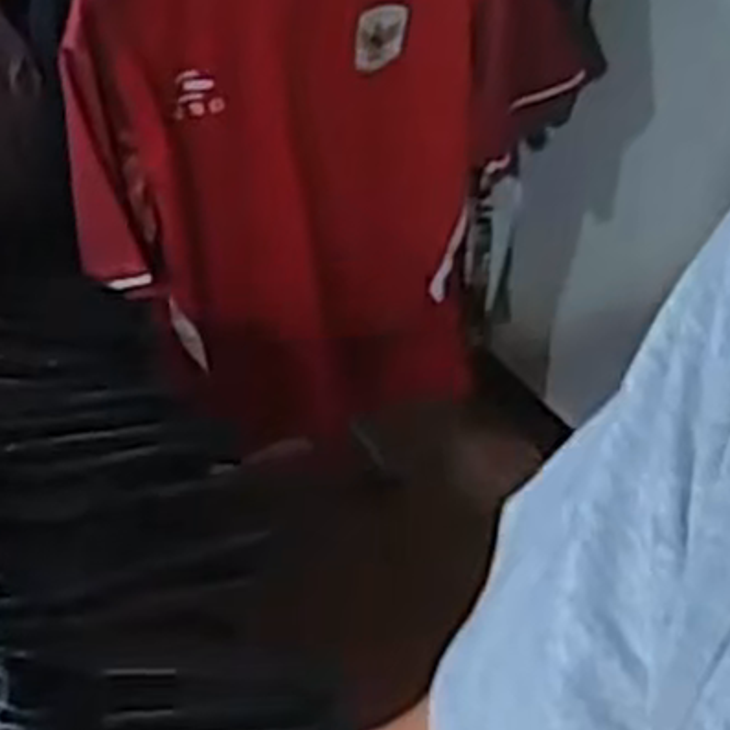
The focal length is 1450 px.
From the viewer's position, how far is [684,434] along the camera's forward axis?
32.8cm

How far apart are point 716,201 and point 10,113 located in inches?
31.53

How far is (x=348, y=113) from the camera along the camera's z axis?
1307 mm

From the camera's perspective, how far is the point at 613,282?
1.736 m

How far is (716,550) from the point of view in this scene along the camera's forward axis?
0.317m

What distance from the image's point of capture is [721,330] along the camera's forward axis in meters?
0.315

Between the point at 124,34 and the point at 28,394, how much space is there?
295mm

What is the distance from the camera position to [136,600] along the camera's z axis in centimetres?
91.7

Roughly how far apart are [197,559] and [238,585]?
0.104 ft

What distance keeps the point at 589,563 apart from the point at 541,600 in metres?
0.025

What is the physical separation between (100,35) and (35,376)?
0.269 metres

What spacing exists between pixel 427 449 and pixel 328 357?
1.144ft

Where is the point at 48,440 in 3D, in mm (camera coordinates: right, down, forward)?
(-224, 54, 1012)

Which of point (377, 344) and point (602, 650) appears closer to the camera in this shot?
point (602, 650)

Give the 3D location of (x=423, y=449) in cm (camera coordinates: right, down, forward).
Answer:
(6.9, 10.1, 174.8)

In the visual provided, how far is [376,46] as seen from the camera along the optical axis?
1.272 meters

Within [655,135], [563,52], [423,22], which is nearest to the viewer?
[423,22]

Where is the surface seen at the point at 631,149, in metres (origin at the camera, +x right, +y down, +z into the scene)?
(0.294, -0.239, 1.625)

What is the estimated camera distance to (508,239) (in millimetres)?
1737

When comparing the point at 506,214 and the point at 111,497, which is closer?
the point at 111,497

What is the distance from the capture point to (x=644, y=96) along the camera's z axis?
1649 millimetres

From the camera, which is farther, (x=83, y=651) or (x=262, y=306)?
(x=262, y=306)

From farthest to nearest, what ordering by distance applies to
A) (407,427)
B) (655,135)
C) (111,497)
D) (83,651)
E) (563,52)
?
(407,427) > (655,135) > (563,52) > (111,497) > (83,651)
